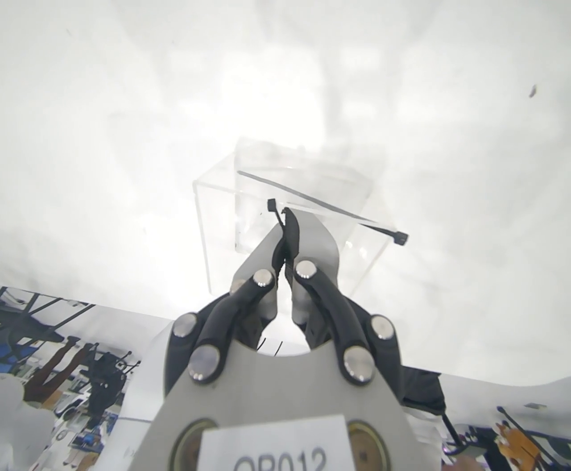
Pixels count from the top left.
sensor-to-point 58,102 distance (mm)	117
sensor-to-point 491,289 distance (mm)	144
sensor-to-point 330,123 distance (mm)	99
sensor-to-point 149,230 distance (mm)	177
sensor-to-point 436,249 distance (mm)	133
